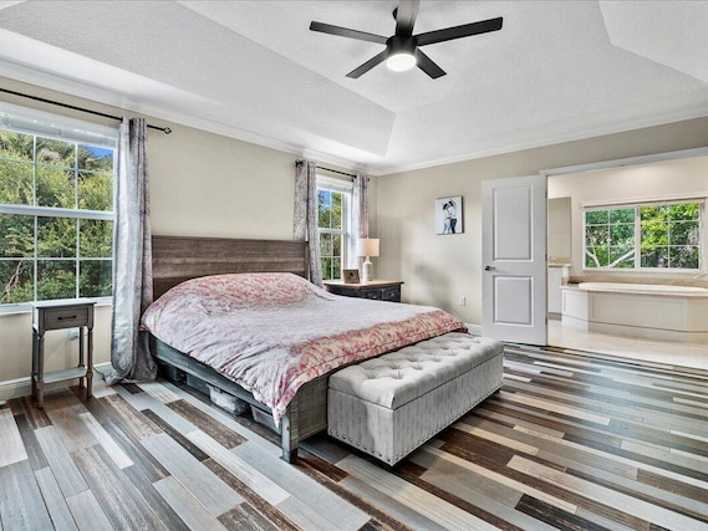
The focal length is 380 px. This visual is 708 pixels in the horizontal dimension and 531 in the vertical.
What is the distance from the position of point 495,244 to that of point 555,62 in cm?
203

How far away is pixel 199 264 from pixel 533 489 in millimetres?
3219

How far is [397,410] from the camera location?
1886mm

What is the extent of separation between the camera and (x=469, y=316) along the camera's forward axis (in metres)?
5.21

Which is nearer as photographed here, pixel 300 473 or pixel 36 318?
pixel 300 473

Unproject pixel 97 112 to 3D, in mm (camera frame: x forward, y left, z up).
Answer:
(3109, 2156, 1285)

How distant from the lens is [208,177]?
3.87 metres

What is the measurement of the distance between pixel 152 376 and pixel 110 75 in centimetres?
246

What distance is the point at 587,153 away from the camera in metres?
4.29

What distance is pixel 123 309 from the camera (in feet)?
10.4

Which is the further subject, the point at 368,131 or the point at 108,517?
the point at 368,131

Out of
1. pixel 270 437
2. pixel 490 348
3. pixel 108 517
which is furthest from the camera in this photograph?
pixel 490 348

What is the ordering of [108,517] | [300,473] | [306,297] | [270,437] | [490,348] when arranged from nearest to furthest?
[108,517]
[300,473]
[270,437]
[490,348]
[306,297]

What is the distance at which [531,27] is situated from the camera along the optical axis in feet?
9.63

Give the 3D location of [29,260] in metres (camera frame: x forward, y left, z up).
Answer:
(2.90, 2.56, 0.04)

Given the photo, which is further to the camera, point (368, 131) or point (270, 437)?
point (368, 131)

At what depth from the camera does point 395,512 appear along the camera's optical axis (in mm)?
1604

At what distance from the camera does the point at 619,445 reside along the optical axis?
2.20m

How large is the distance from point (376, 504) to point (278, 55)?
3339mm

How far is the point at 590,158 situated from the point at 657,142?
57 cm

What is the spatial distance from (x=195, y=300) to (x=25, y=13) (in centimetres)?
214

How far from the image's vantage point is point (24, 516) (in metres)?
1.53

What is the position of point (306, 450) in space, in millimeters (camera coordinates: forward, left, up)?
(2115, 268, -1040)
